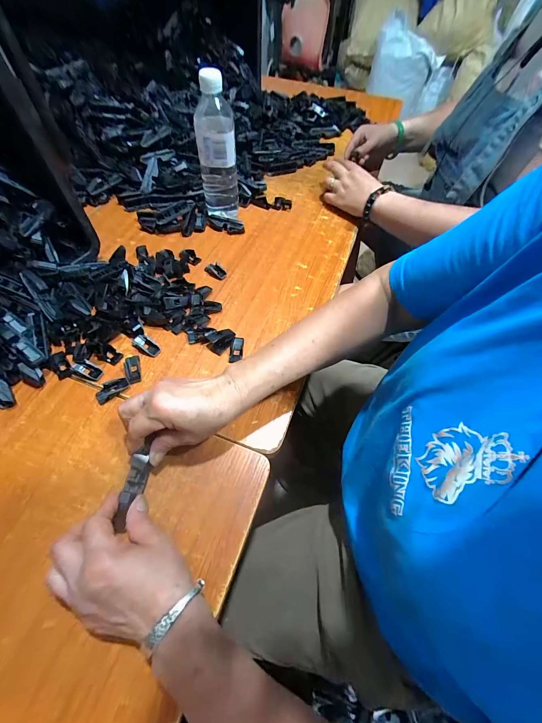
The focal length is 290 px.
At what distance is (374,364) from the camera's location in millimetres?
580

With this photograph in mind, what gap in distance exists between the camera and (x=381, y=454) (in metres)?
0.295

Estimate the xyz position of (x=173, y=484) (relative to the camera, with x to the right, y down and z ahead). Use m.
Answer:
(-0.110, 0.139, 0.324)

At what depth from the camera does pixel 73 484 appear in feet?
1.060

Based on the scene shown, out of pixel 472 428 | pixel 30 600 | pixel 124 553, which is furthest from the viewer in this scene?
pixel 30 600

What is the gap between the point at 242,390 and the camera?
11.96 inches

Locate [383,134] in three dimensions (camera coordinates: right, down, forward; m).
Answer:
(0.264, -0.533, 0.676)

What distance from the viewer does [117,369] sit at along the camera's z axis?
0.394 m

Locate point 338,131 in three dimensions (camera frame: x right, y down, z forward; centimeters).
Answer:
(19.0, -64.6, 81.0)

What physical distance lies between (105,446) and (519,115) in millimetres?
742

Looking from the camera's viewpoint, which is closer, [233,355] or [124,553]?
[124,553]

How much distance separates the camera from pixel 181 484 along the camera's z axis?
0.325 meters

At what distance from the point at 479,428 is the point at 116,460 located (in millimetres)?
361

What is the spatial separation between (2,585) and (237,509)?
0.231m

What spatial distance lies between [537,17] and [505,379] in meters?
0.703

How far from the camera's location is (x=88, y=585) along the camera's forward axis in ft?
0.732

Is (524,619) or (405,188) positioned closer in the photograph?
(524,619)

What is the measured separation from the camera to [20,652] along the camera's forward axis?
0.831 ft

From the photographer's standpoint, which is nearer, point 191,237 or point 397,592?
point 397,592

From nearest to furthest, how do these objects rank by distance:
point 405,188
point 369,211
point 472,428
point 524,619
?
1. point 524,619
2. point 472,428
3. point 369,211
4. point 405,188

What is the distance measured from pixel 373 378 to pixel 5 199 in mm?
641

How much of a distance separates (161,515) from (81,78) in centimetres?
89.0

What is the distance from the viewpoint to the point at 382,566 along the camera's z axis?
252mm
